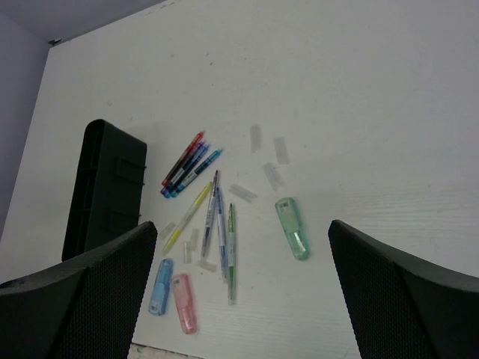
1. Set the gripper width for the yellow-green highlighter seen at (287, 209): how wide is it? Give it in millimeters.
The yellow-green highlighter seen at (287, 209) has a width of 25 mm.
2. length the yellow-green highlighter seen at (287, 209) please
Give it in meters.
In the real world, the longest dimension of the yellow-green highlighter seen at (287, 209) is about 0.086 m.
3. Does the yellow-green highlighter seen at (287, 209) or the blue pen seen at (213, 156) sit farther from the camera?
Of the two, the yellow-green highlighter seen at (287, 209) and the blue pen seen at (213, 156), the farther is the blue pen.
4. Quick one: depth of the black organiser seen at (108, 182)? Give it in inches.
The range from the camera to the black organiser seen at (108, 182) is 18.7 in.
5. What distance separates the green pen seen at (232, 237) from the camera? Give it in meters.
The distance from the camera to the green pen seen at (232, 237) is 0.435 m.
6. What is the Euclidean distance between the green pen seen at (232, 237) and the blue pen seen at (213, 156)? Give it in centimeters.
The actual distance between the green pen seen at (232, 237) and the blue pen seen at (213, 156) is close to 13.8 cm.
